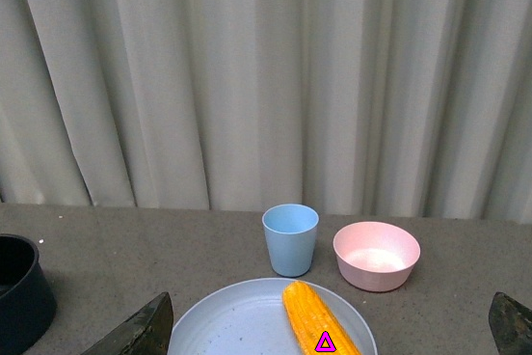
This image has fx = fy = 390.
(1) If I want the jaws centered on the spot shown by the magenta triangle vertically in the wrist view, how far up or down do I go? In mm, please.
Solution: 231 down
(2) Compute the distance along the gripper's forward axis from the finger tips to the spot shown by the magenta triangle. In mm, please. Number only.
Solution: 193
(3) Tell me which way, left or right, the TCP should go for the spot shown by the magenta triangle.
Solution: right
